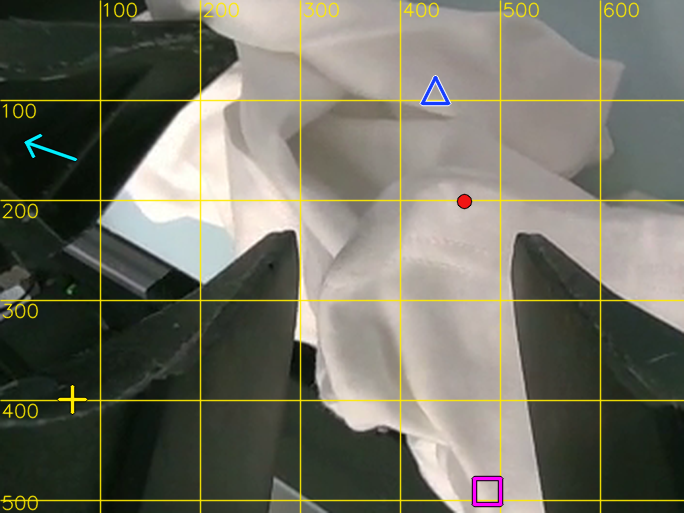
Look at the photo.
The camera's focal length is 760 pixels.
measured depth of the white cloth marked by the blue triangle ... 18.8 centimetres.
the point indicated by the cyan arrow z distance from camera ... 19.1 centimetres.
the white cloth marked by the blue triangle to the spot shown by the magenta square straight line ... 10.1 centimetres.
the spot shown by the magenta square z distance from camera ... 19.0 centimetres.
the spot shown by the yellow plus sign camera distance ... 7.7 centimetres.
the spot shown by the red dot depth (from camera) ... 16.7 centimetres.
